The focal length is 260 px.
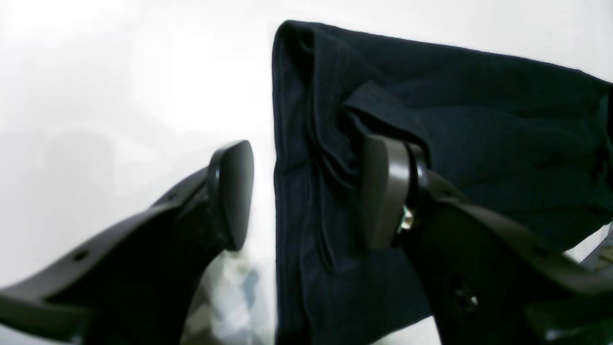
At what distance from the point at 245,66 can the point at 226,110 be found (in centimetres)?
2.3

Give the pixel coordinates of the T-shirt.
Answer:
[478, 120]

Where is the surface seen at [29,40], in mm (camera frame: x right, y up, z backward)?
(-104, 50, -93)

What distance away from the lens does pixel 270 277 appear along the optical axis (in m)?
0.157

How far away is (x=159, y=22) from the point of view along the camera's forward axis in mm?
108

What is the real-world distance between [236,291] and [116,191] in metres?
0.083

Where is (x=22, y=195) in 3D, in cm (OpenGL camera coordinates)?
(-11.7, -0.8, -10.3)

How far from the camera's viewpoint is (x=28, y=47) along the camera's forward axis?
0.094 m

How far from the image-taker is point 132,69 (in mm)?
108

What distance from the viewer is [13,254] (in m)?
0.107

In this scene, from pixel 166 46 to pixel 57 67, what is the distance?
4.0cm

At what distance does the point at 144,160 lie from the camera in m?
0.117

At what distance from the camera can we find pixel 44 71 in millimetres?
97

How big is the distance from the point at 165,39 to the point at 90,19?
2.6 centimetres

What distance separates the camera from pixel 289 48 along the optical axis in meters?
0.123
